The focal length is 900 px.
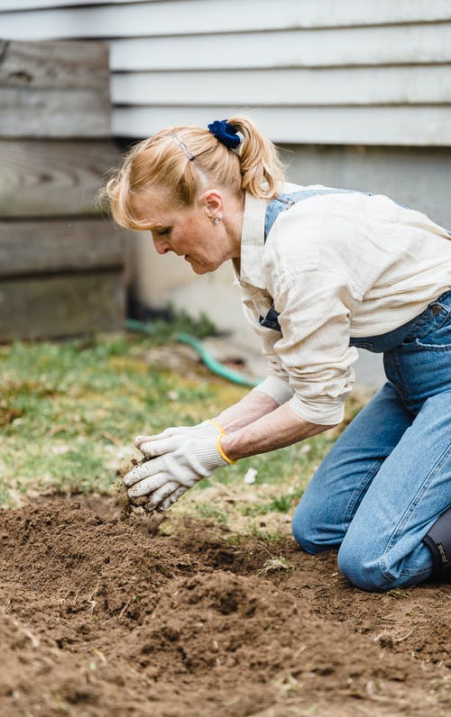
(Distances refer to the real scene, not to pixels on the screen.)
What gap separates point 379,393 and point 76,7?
435cm

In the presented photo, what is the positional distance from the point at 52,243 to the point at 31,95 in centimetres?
97

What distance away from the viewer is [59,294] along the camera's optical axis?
6.28 m

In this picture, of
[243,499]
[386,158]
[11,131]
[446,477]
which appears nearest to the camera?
[446,477]

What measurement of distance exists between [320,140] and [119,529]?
2919 millimetres

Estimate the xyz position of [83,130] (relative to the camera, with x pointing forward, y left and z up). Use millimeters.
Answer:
(6164, 972, 1564)

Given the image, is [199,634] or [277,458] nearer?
[199,634]

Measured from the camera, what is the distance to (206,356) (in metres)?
5.91

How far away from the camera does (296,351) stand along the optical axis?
2627mm

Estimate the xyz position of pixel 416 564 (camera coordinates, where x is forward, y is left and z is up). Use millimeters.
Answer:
(2779, -588, -636)

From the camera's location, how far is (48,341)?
20.6ft

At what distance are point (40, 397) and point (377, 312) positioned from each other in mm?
2758

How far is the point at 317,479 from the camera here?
3.27 m

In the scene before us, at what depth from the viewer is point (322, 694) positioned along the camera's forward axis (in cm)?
198

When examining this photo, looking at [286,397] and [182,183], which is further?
[286,397]

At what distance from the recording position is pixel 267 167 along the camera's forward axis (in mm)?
2721

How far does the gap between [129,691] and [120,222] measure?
1395mm

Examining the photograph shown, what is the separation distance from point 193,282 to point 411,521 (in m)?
3.88

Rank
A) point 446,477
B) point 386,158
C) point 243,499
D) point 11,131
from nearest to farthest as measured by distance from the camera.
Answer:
point 446,477 < point 243,499 < point 386,158 < point 11,131

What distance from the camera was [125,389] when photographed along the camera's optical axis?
5.34m

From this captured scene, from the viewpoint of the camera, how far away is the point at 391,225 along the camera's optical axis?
2.78 m

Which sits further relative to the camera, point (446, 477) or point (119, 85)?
point (119, 85)

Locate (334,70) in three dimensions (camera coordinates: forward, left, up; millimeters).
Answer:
(4871, -588, 1558)
